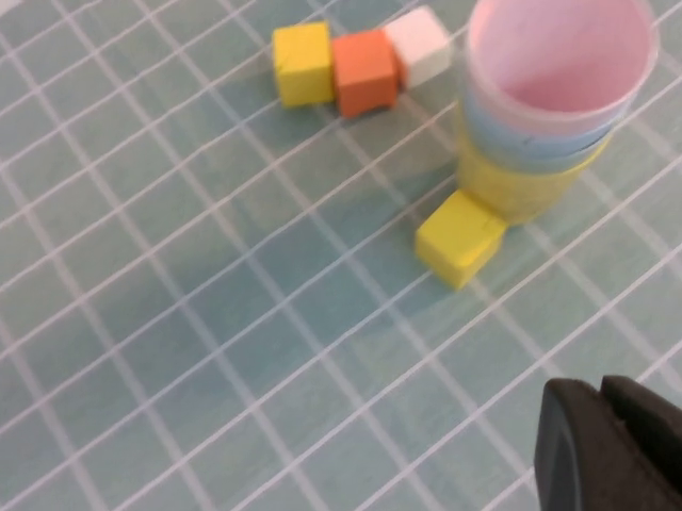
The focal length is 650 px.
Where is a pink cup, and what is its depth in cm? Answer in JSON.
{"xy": [557, 66], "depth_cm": 32.5}
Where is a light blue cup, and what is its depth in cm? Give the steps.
Position in the image: (505, 144)
Opposite edges: (465, 120), (591, 147)
Size in the image = √((591 - 465)² + (147 - 120)²) = 129 px
True size ≈ 5.8 cm
Depth = focal length × true size / size in the image = 650 × 5.8 / 129 = 29.2 cm
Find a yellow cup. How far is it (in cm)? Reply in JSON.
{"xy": [517, 196], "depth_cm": 34.2}
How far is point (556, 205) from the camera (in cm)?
40.4
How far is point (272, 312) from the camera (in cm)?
39.6
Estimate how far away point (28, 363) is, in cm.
39.9
